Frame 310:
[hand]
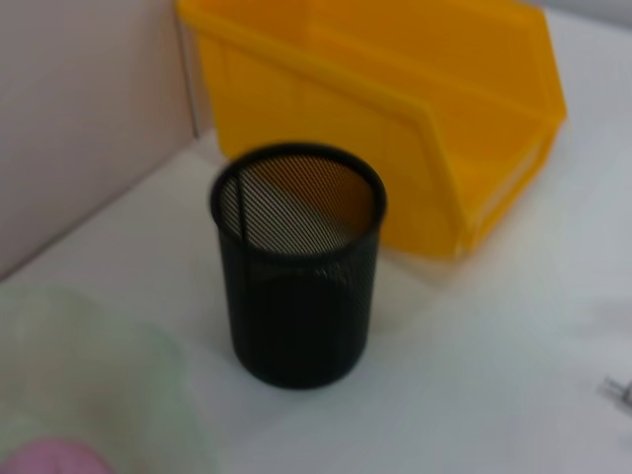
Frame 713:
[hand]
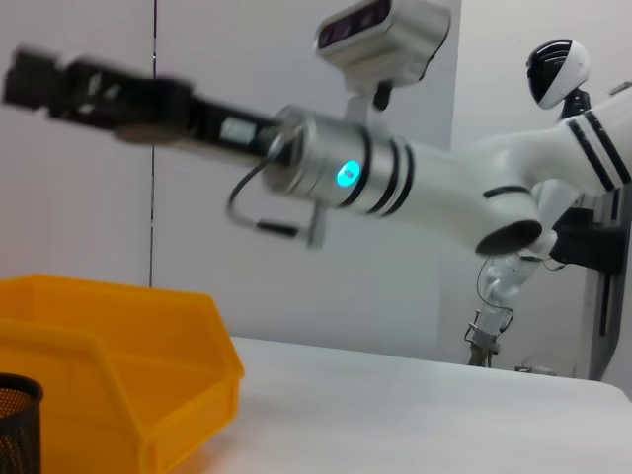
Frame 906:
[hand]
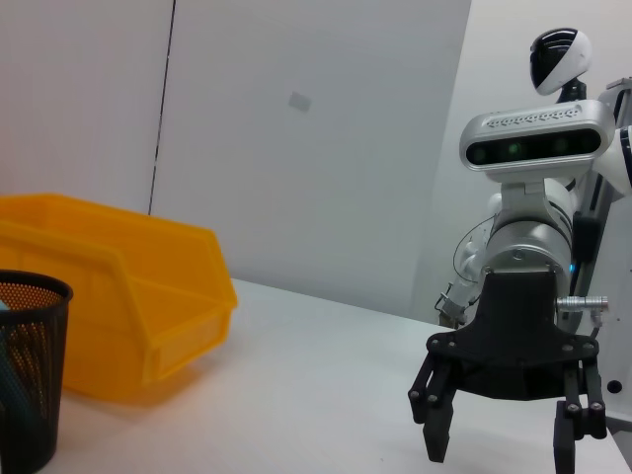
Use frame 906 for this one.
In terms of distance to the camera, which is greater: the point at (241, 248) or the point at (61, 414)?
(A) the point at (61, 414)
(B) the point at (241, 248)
(B)
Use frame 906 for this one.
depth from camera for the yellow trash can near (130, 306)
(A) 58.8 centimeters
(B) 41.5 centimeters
(B)
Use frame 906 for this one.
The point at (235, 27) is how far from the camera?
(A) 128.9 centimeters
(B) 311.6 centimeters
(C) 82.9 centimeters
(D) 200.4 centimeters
(C)
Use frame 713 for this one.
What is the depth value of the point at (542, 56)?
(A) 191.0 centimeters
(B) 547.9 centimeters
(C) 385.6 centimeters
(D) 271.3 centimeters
(A)
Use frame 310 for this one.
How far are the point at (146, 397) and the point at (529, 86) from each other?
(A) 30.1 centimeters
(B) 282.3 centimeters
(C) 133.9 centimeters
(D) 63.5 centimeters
(A)
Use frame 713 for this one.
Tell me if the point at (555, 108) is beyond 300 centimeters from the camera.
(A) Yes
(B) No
(B)
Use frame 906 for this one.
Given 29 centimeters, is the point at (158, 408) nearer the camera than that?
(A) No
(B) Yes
(A)
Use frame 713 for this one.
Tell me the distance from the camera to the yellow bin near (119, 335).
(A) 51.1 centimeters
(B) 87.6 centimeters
(A)
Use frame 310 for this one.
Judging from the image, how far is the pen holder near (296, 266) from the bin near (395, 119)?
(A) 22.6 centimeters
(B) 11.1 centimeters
(B)
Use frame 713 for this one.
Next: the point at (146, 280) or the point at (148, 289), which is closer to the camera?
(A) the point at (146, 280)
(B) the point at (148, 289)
(B)
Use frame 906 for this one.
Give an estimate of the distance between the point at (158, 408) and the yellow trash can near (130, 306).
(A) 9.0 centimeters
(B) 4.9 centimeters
(A)
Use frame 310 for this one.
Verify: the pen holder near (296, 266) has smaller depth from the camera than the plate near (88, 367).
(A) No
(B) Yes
(B)
